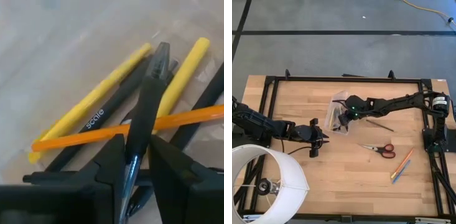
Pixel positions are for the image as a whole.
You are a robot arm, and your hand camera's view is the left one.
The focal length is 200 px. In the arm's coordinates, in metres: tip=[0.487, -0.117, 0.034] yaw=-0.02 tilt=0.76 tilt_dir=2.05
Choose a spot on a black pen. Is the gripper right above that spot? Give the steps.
Black pen: at (140, 118)
Spot straight below the gripper: (139, 147)
Gap right in the picture ≈ 0.005 m
Gap up in the picture ≈ 0.012 m
Picture right, in the arm's axes = (cos(yaw), sin(yaw)) = (cos(-0.02), sin(-0.02)) = (1.000, -0.020)
Picture up, in the arm's axes = (-sin(yaw), cos(yaw)) = (0.020, 1.000)
Move = gap right * picture right + gap up * picture up = 0.005 * (1.000, -0.020) + 0.012 * (0.020, 1.000) = (0.005, 0.012) m
New position = tip + move = (0.487, -0.117) + (0.005, 0.012) = (0.492, -0.105) m
Length of the move = sqrt(0.005^2 + 0.012^2) = 0.013 m
Lined up (within 0.02 m)? 0.013 < 0.02, so yes
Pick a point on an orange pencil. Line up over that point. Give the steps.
Orange pencil: at (213, 111)
Spot straight below the gripper: (139, 147)
Gap right in the picture ≈ 0.040 m
Gap up in the picture ≈ 0.022 m
Picture right, in the arm's axes = (cos(yaw), sin(yaw)) = (cos(-0.02), sin(-0.02)) = (1.000, -0.020)
Picture up, in the arm's axes = (-sin(yaw), cos(yaw)) = (0.020, 1.000)
Move = gap right * picture right + gap up * picture up = 0.040 * (1.000, -0.020) + 0.022 * (0.020, 1.000) = (0.040, 0.021) m
New position = tip + move = (0.487, -0.117) + (0.040, 0.021) = (0.527, -0.096) m
Length of the move = sqrt(0.040^2 + 0.021^2) = 0.045 m
Lined up to begin with (within 0.02 m)? 0.045 >= 0.02, so no
